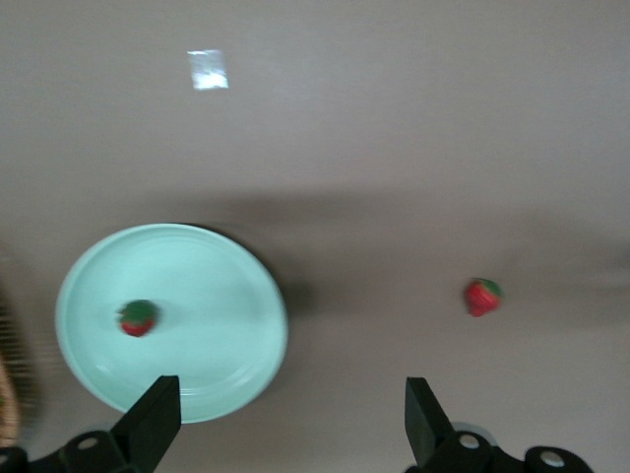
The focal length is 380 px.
In the picture, would the strawberry at (484,295) be moved right or left to get to the plate at (218,335)?
Answer:
left
With the gripper fingers opening to 20 millimetres, is the strawberry at (484,295) too wide to fit between them? Return a boolean.
Answer:
True
